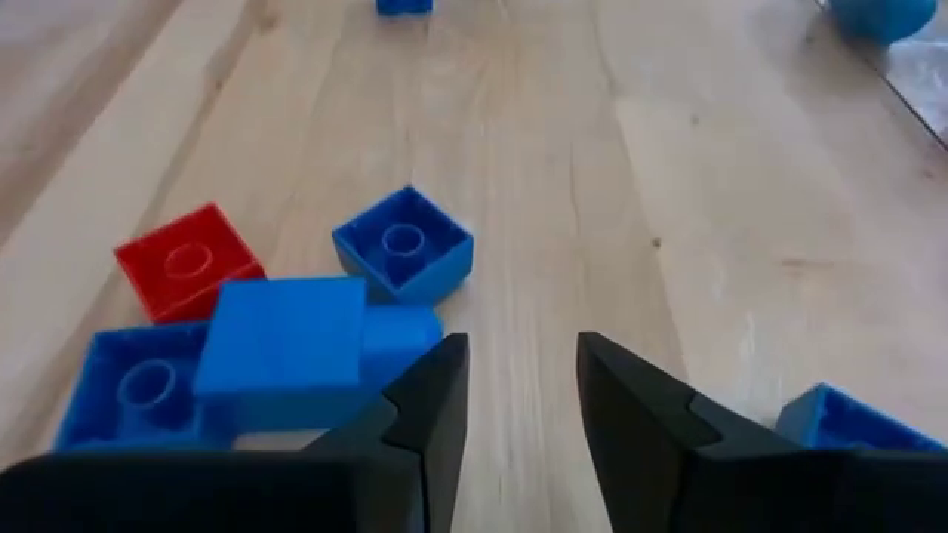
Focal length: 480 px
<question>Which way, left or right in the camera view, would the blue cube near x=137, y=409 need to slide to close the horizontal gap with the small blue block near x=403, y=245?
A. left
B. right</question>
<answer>B.</answer>
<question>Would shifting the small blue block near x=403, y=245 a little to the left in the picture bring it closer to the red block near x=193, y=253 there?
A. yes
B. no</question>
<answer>A.</answer>
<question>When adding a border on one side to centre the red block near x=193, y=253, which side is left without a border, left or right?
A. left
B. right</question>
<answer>B.</answer>
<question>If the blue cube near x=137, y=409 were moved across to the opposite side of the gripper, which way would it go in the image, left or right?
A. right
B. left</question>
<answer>A.</answer>
